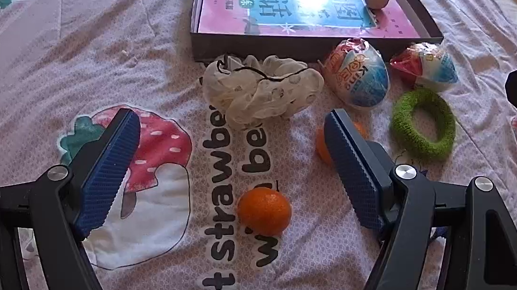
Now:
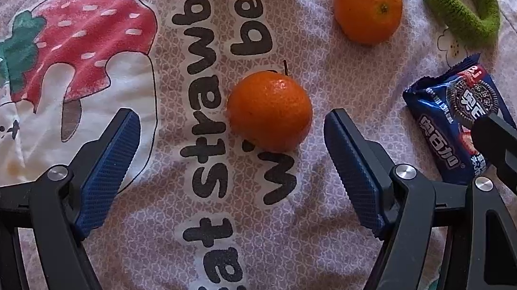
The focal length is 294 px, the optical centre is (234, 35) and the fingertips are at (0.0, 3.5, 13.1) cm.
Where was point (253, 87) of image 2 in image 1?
[255, 197]
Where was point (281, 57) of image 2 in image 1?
[276, 174]
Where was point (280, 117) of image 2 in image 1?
[270, 215]
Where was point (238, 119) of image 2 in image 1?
[243, 213]
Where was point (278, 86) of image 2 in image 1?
[271, 198]
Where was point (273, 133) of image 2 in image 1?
[265, 225]
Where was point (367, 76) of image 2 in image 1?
[335, 187]
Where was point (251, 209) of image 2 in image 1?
[248, 269]
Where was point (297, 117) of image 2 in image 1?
[281, 216]
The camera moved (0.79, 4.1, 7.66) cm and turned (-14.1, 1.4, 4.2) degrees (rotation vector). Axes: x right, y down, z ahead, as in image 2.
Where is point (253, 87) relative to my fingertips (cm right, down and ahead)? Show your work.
Match in image 1: (255, 197)
Lens distortion: too large to triangulate
Estimated depth ≈ 12.2 cm
Right of the camera = (x − centre x) × depth / focal length = (253 − 234) × 12.2 / 294 = 0.8 cm
Down from the camera = (y − centre y) × depth / focal length = (87 − 35) × 12.2 / 294 = 2.2 cm
From the fingertips = (right, down, depth) − fingertips = (0.8, 2.2, 12.2) − (0.0, 3.5, 13.1) = (0.8, -1.3, -0.9) cm
Between the fingers? maybe
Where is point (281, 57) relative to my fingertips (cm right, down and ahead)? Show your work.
Match in image 1: (276, 174)
Lens distortion: too large to triangulate
Estimated depth ≈ 15.6 cm
Right of the camera = (x − centre x) × depth / focal length = (281 − 234) × 15.6 / 294 = 2.5 cm
Down from the camera = (y − centre y) × depth / focal length = (57 − 35) × 15.6 / 294 = 1.2 cm
From the fingertips = (right, down, depth) − fingertips = (2.5, 1.2, 15.6) − (0.0, 3.5, 13.1) = (2.5, -2.3, 2.5) cm
Between the fingers? no
